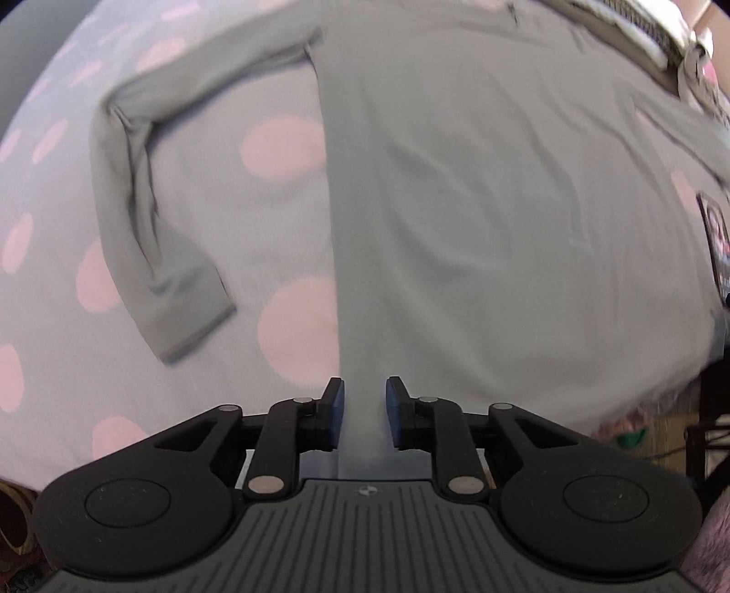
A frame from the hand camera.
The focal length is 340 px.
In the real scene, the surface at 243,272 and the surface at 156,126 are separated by 7.7in, point to point.
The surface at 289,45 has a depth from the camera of 10.6in.
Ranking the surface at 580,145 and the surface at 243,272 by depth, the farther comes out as the surface at 580,145.
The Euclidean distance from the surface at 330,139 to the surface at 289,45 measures 5.6in.
